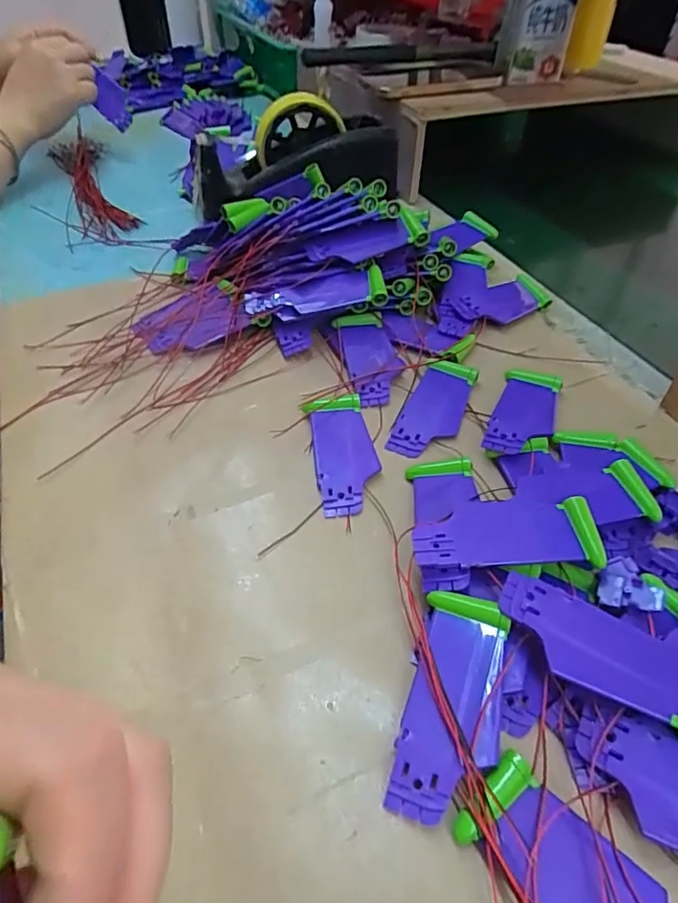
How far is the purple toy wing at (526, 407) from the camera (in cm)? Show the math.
Edges: (528, 371), (514, 453)
Real size ≈ 5.4 cm
Size in the image = √((528 − 514)² + (453 − 371)²) = 83 px
Focal length ≈ 550 px
Depth = focal length × real size / size in the image = 550 × 5.4 / 83 = 35.8 cm
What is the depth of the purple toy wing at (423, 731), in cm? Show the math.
Edges: (480, 598), (430, 825)
Real size ≈ 9.6 cm
Size in the image = √((480 − 430)² + (825 − 598)²) = 232 px
Depth = focal length × real size / size in the image = 550 × 9.6 / 232 = 22.8 cm
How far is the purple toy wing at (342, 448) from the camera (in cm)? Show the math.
Edges: (332, 398), (354, 516)
Real size ≈ 7.3 cm
Size in the image = √((354 − 332)² + (516 − 398)²) = 120 px
Depth = focal length × real size / size in the image = 550 × 7.3 / 120 = 33.5 cm
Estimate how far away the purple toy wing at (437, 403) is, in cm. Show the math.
Edges: (459, 364), (411, 458)
Real size ≈ 7.0 cm
Size in the image = √((459 − 411)² + (458 − 364)²) = 106 px
Depth = focal length × real size / size in the image = 550 × 7.0 / 106 = 36.3 cm
